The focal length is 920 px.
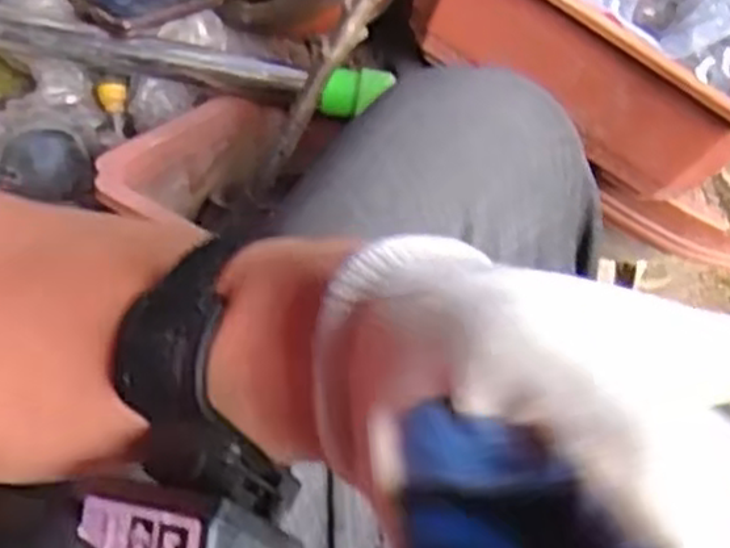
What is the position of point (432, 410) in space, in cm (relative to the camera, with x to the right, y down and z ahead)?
(1.3, 2.5, 17.8)

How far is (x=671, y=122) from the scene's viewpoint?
0.543 metres

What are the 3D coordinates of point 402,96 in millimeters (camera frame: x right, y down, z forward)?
(18, -86, 439)

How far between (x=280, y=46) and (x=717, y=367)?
0.570m

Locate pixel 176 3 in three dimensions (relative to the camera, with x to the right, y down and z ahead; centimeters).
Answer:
(-12.6, -18.3, 61.9)

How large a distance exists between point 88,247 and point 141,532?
9.2 cm

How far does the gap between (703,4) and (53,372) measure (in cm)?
48.0

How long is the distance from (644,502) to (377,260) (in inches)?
3.76

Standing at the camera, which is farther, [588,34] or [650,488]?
[588,34]

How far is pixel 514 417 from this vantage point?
0.160 meters

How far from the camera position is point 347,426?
0.236 metres

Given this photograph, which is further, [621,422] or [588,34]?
[588,34]

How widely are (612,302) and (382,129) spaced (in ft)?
0.889

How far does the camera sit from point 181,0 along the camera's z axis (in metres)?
0.631

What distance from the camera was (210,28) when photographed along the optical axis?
673mm

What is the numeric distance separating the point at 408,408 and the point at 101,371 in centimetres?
13.4

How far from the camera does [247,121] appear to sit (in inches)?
25.14

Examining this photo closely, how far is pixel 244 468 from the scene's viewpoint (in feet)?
0.898

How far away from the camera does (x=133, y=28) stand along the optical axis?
614 mm

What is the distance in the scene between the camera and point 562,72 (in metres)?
0.555
